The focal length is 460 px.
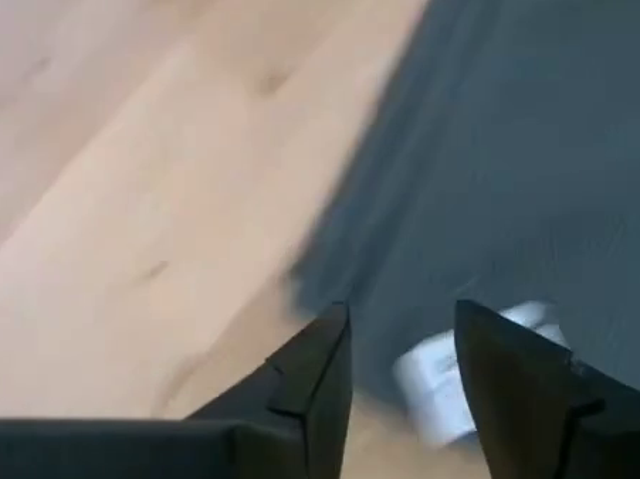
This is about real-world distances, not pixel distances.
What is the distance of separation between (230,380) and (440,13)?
0.172 metres

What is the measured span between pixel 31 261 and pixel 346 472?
150 mm

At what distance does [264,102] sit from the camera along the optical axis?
0.191 m

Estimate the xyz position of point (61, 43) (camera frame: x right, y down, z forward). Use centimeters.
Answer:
(-10.7, -8.2, 20.1)

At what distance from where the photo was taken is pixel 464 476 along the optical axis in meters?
0.170

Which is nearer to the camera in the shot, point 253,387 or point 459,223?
point 253,387

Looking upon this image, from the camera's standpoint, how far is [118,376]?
18.5cm

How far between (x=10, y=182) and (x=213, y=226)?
0.085 m

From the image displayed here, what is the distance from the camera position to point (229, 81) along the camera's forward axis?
19.3 cm

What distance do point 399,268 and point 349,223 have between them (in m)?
0.027

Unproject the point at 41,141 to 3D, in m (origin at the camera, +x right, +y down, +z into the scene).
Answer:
(-0.113, -0.040, 0.197)

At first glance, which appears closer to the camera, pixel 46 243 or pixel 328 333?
pixel 328 333

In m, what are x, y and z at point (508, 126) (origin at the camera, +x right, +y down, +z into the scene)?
(0.077, -0.046, 0.181)

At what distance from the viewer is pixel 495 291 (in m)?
0.175

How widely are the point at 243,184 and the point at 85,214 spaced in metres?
0.065

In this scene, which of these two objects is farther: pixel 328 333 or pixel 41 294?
pixel 41 294

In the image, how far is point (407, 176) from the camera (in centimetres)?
18.3

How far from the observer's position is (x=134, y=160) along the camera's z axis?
7.61 inches

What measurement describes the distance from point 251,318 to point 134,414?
59mm

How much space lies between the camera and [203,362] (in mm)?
183

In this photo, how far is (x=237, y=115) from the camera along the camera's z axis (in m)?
0.192
